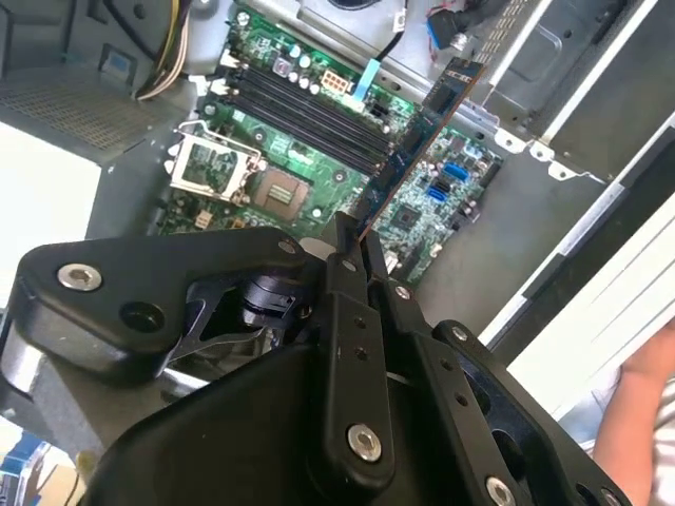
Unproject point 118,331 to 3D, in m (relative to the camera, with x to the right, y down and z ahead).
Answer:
(-0.034, 0.012, 0.065)

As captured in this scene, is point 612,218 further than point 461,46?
No

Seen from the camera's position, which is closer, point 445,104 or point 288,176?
point 445,104

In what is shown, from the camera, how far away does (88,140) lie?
0.227 m

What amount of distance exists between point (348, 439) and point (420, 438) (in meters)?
0.021

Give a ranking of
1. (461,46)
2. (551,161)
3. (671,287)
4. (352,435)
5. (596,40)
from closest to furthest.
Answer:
1. (352,435)
2. (551,161)
3. (461,46)
4. (596,40)
5. (671,287)

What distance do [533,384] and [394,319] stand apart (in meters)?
0.487

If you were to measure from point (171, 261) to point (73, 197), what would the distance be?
172 millimetres

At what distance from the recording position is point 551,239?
0.890ft

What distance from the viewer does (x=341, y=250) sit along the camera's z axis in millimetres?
139

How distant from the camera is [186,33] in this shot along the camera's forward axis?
0.312 metres

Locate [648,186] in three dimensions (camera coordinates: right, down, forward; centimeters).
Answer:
(15.5, -3.3, 20.5)

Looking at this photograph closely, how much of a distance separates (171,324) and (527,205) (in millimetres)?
295

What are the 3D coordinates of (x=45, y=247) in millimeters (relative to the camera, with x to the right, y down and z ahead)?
(-50, -1, 71)

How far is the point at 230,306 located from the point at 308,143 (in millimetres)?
260

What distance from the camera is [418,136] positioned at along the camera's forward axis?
144 millimetres

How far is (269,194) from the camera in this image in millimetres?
368

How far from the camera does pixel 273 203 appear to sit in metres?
0.372

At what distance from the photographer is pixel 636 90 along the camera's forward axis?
0.255 metres

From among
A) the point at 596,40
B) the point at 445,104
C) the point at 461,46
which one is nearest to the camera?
the point at 445,104

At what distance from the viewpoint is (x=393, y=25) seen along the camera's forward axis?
0.297 metres

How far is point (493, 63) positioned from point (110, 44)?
0.283 m

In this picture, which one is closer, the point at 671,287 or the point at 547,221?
the point at 547,221
